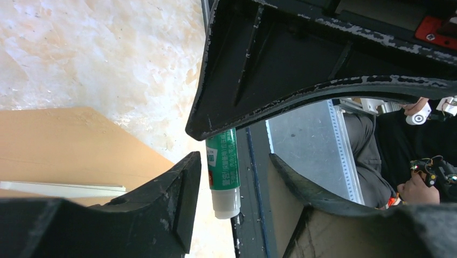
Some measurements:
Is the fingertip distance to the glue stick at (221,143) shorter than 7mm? no
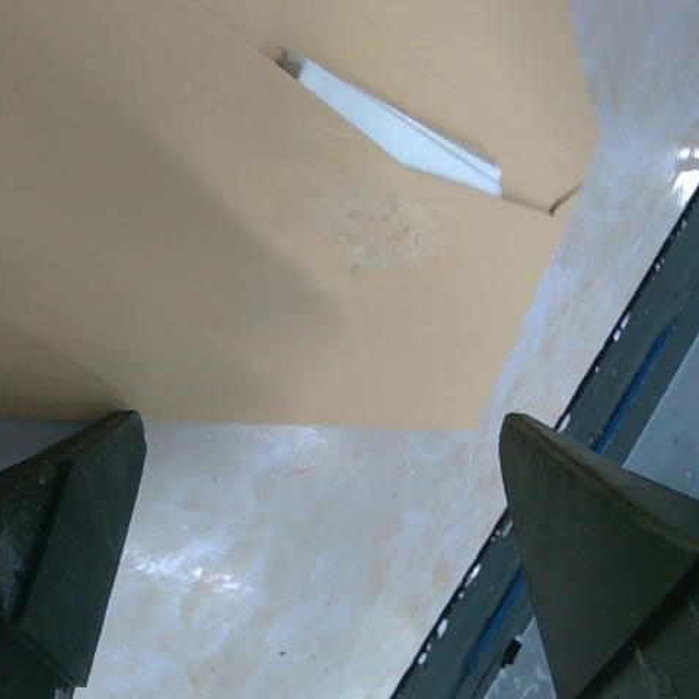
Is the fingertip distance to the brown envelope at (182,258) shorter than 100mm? yes
